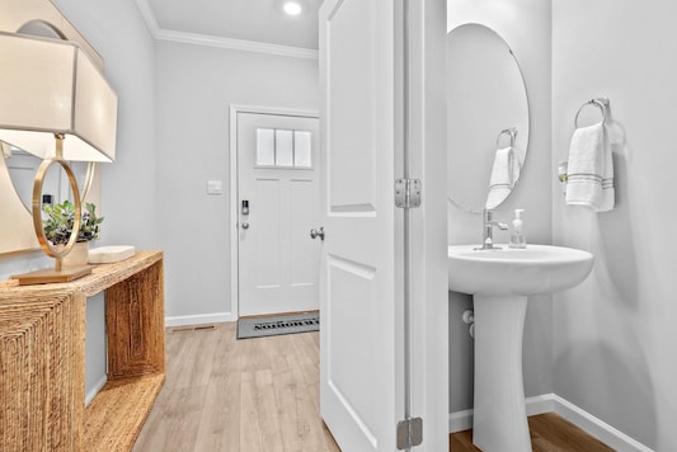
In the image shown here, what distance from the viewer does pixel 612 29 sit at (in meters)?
1.53

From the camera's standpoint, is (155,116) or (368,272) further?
(155,116)

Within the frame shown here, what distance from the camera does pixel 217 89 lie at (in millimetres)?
3462

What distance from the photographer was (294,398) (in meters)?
2.10

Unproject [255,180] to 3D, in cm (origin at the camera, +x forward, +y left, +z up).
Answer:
(360, 73, 41)

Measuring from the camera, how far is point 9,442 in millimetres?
1071

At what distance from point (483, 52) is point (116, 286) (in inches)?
86.0

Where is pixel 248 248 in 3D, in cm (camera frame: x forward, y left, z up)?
(359, 80, -20)

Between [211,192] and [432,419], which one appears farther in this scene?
[211,192]

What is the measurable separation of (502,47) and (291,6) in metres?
1.79

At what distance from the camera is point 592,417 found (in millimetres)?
1650

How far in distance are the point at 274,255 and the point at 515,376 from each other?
253 centimetres

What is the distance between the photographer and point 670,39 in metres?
1.31

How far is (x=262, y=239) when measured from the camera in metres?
3.63

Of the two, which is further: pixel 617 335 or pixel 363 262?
pixel 617 335

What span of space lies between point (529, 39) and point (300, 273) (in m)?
2.67

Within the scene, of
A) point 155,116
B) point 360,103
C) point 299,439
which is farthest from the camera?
point 155,116

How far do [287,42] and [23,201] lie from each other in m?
2.66

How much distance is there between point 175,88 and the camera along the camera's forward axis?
3358mm

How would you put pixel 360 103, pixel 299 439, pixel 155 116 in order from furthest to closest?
pixel 155 116 > pixel 299 439 > pixel 360 103

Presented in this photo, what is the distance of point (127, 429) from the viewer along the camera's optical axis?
64.5 inches

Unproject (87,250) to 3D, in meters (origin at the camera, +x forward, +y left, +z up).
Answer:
(1.54, 0.93, -0.09)

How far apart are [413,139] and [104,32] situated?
2025mm
